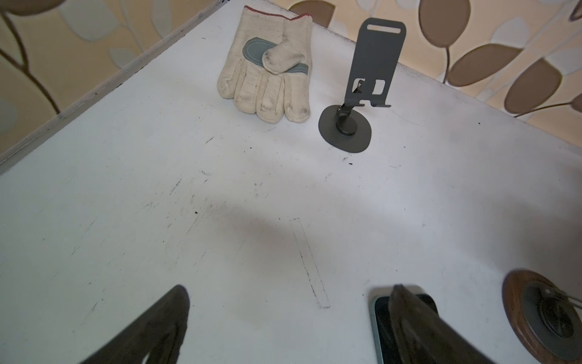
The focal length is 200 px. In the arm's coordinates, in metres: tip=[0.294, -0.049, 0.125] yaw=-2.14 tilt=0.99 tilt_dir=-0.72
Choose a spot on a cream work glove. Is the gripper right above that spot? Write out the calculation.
Cream work glove: at (267, 72)
Spot straight below the gripper: (263, 299)
Gap right in the image ~ -0.012 m
Gap up in the image ~ 0.287 m
Image right, in the arm's axes = (cos(yaw), sin(yaw)) = (cos(-2.14), sin(-2.14)) = (-0.539, -0.842)
Image up, in the arm's axes = (-sin(yaw), cos(yaw)) = (0.842, -0.539)
Move = gap right * image right + gap up * image up = -0.012 * (-0.539, -0.842) + 0.287 * (0.842, -0.539) = (0.248, -0.145) m
Target = tip + move = (0.294, -0.049) + (0.248, -0.145) = (0.542, -0.194) m
Length of the move = sqrt(0.248**2 + (-0.145)**2) = 0.287 m
Lined up (within 0.02 m)? 0.287 >= 0.02, so no
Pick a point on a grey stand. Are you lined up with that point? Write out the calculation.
Grey stand: at (374, 63)
Spot straight below the gripper: (263, 299)
Gap right in the image ~ 0.106 m
Gap up in the image ~ 0.224 m
Image right, in the arm's axes = (cos(yaw), sin(yaw)) = (cos(-2.14), sin(-2.14)) = (-0.539, -0.842)
Image up, in the arm's axes = (-sin(yaw), cos(yaw)) = (0.842, -0.539)
Move = gap right * image right + gap up * image up = 0.106 * (-0.539, -0.842) + 0.224 * (0.842, -0.539) = (0.131, -0.210) m
Target = tip + move = (0.294, -0.049) + (0.131, -0.210) = (0.425, -0.259) m
Length of the move = sqrt(0.131**2 + (-0.210)**2) = 0.248 m
Lined up (within 0.02 m)? 0.248 >= 0.02, so no
